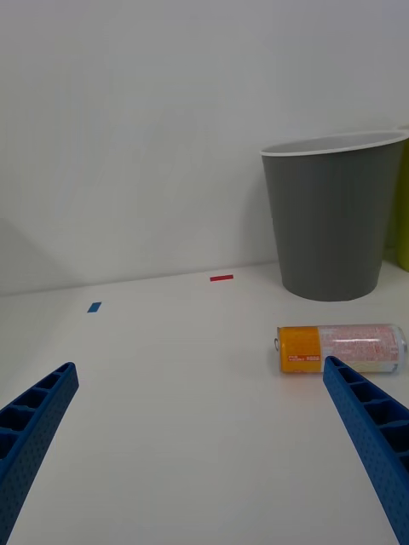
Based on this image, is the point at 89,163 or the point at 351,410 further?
the point at 89,163

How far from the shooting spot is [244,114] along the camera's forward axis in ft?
1.878

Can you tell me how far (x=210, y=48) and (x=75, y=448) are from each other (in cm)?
59.2

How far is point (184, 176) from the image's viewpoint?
61.8 centimetres

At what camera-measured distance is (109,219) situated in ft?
2.149

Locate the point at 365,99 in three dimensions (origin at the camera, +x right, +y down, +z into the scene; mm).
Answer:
(276, -297, 563)

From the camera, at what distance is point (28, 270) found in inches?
27.84

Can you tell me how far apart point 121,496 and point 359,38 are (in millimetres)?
695

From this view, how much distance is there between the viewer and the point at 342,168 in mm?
417

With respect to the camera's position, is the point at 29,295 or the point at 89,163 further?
the point at 29,295

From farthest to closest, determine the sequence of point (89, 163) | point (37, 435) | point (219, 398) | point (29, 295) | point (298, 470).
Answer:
point (29, 295), point (89, 163), point (219, 398), point (298, 470), point (37, 435)

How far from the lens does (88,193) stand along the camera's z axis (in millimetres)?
634

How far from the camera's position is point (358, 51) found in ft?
1.753

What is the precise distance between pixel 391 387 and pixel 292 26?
1.768 ft

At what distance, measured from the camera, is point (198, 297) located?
23.64 inches

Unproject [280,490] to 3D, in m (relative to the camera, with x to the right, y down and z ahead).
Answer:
(0.065, 0.181, 0.278)

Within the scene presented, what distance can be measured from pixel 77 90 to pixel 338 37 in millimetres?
433

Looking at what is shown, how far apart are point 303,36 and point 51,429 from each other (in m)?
0.629

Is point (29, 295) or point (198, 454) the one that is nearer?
point (198, 454)

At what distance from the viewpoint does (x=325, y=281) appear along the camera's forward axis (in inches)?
20.01

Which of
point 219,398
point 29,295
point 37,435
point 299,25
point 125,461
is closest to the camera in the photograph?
point 37,435

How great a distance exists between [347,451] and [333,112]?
1.721 ft

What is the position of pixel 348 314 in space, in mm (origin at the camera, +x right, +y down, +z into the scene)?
(209, 59, 483)
